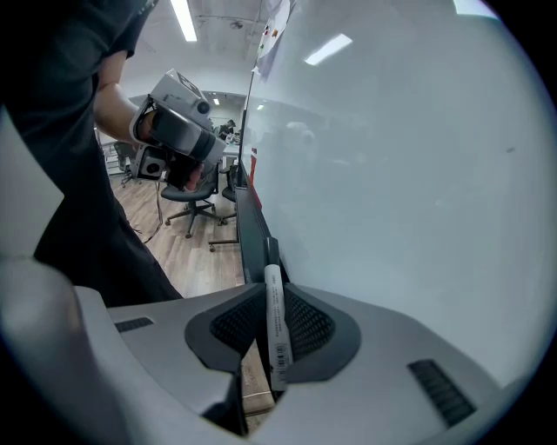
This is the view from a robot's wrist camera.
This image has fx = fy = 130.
[request] So how far is the surface at (185, 205) from the surface at (282, 314)?
[reply] 199.1 centimetres
[request] What's the depth of the surface at (213, 281) in this frame?
[reply] 94.4 centimetres
[request] What's the 3D distance the surface at (213, 281) to the surface at (188, 147)?
[reply] 111.5 centimetres
[request] distance camera the surface at (185, 205)
[reply] 159.1 centimetres
[request] Please give distance of the surface at (278, 324) from the surface at (391, 155).
[reply] 13.7 centimetres
[request] Say the depth of the surface at (282, 314).
[reply] 9.7 centimetres
[request] So how far away from us is the surface at (278, 324) in this picture?
[reply] 9.1 centimetres
[request] For this photo, is the surface at (391, 155) or the surface at (212, 291) closer to the camera?
[reply] The surface at (391, 155)
